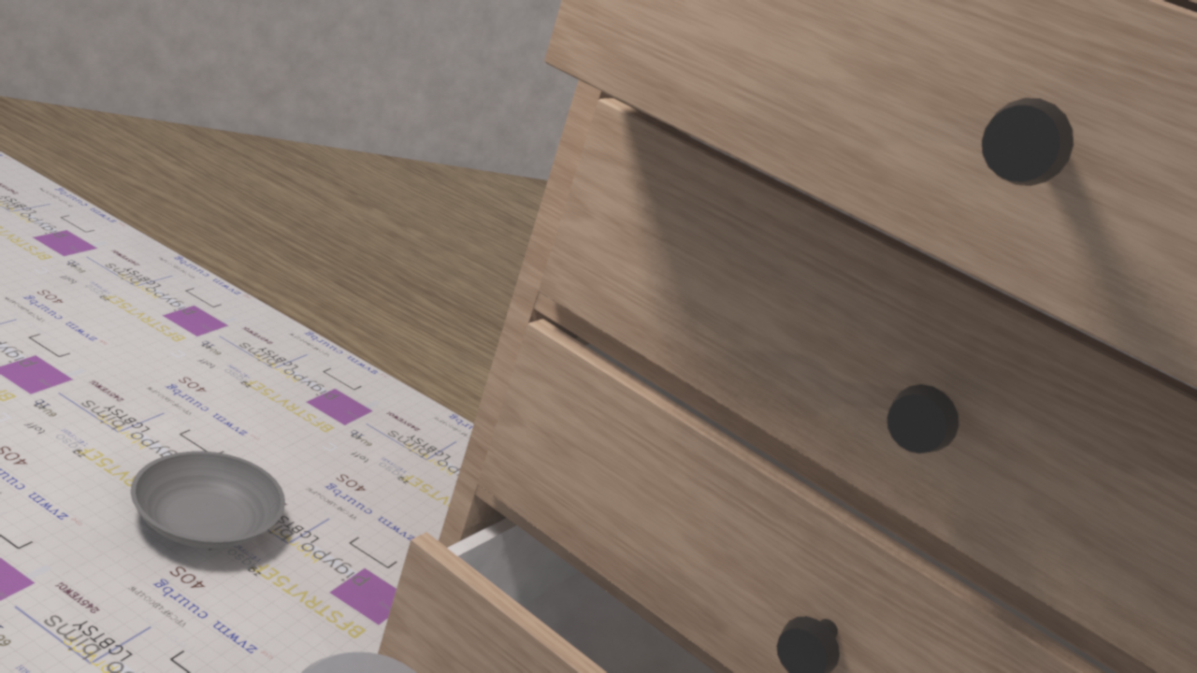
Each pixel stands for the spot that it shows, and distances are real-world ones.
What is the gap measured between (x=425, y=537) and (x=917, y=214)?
0.320 m

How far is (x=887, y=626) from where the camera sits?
1.658 feet

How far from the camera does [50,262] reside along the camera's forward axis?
97.5 centimetres

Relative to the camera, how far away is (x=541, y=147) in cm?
358.1

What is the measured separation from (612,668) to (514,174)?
297.8cm

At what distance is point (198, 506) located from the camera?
0.752m

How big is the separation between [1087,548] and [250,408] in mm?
623

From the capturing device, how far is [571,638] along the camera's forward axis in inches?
28.66

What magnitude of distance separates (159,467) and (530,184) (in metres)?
2.868

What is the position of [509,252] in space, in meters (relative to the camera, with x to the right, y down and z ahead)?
(-0.235, -0.220, 3.031)

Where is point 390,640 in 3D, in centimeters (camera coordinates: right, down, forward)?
(-11.3, 16.6, 62.8)

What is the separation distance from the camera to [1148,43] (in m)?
0.358

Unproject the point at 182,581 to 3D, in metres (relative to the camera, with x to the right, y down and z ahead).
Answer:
(-0.250, 0.148, 0.693)

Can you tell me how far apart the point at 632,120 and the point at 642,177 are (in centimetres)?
2.6

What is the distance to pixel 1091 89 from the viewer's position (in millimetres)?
370

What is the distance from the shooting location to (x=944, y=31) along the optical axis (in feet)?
1.289

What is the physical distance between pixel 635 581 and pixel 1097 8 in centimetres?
34.4

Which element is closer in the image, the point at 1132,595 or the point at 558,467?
the point at 1132,595

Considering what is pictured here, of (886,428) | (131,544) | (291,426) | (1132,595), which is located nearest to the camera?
(1132,595)

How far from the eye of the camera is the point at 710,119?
45.1cm

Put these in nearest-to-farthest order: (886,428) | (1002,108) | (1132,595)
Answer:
(1002,108) < (1132,595) < (886,428)

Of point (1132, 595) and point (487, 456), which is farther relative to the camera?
point (487, 456)
